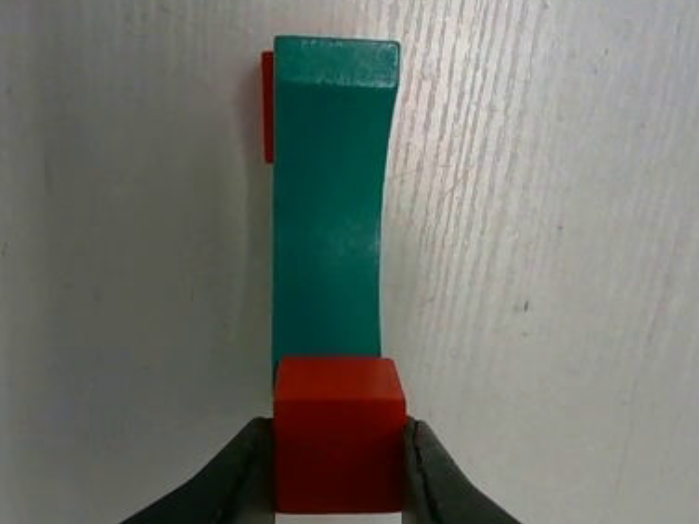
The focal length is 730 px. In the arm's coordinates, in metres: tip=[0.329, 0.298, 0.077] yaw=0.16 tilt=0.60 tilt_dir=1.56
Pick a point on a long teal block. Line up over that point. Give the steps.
Long teal block: at (331, 84)
Where the gripper would land: (341, 437)
Offset right in the image: about -0.001 m
Offset up in the image: about 0.069 m
Image right, in the arm's axes = (cos(yaw), sin(yaw)) = (cos(0.16), sin(0.16)) = (0.987, 0.159)
Image up, in the arm's axes = (-sin(yaw), cos(yaw)) = (-0.159, 0.987)
Move = offset right * image right + offset up * image up = -0.001 * (0.987, 0.159) + 0.069 * (-0.159, 0.987) = (-0.012, 0.068) m
New position = tip + move = (0.329, 0.298) + (-0.012, 0.068) = (0.317, 0.366) m
Distance to move = sqrt((-0.012)^2 + 0.068^2) = 0.069 m
Lined up before the move (within 0.02 m)? 0.069 >= 0.02, so no
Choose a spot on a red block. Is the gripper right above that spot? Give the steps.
Red block: at (341, 419)
Where the gripper would land: (341, 437)
Offset right in the image: about -0.001 m
Offset up in the image: about 0.008 m
Image right, in the arm's axes = (cos(yaw), sin(yaw)) = (cos(0.16), sin(0.16)) = (0.987, 0.159)
Image up, in the arm's axes = (-sin(yaw), cos(yaw)) = (-0.159, 0.987)
Move = offset right * image right + offset up * image up = -0.001 * (0.987, 0.159) + 0.008 * (-0.159, 0.987) = (-0.002, 0.008) m
New position = tip + move = (0.329, 0.298) + (-0.002, 0.008) = (0.327, 0.306) m
Distance to move = sqrt((-0.002)^2 + 0.008^2) = 0.008 m
Lined up (within 0.02 m)? 0.008 < 0.02, so yes
